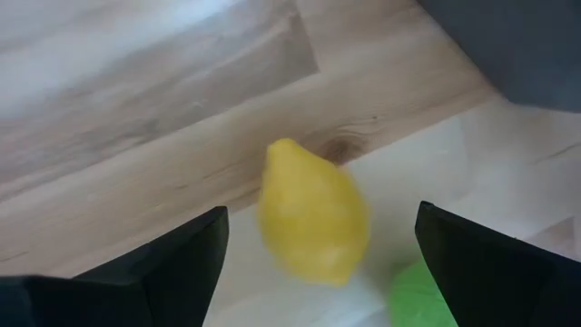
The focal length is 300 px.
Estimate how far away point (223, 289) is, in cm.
14.4
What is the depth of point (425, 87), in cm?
13.9
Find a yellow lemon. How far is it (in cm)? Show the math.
Pixel: (312, 222)
Opposite edges: (304, 281), (324, 160)
Span in the image = √((324 − 304)² + (281 − 160)²) = 123 px
Real span ≈ 4.6 cm
Distance from the camera = focal length × real span / span in the image = 300 × 4.6 / 123 = 11.2 cm
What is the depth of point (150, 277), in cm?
6.0
